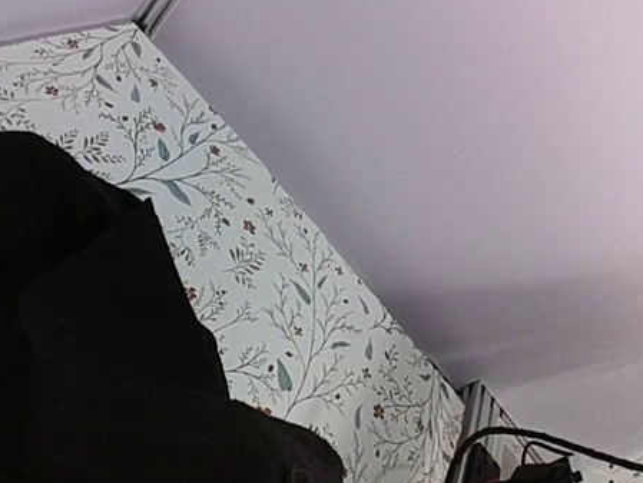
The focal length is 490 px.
Operator: Measured from the camera, is the spot at pixel (x=212, y=245) farther than the spot at pixel (x=311, y=126)?
Robot: No
Operator: Report the depth value at the spot at pixel (x=510, y=126). Roughly is fine.
Robot: Approximately 524 millimeters
Operator: Can you tell how far the spot at pixel (x=514, y=20) is from the camera? Roughly is fine.
Robot: Approximately 472 millimeters
Operator: Which one is less deep in the scene, the spot at pixel (x=131, y=75) or the spot at pixel (x=269, y=78)?
Robot: The spot at pixel (x=131, y=75)
Operator: Could you work out the distance between the spot at pixel (x=269, y=78) and the spot at pixel (x=510, y=126)? Roughly is fine.
Robot: Approximately 306 millimeters
Operator: please estimate depth for the spot at pixel (x=264, y=228)
Roughly is fine.
Robot: Approximately 541 millimeters
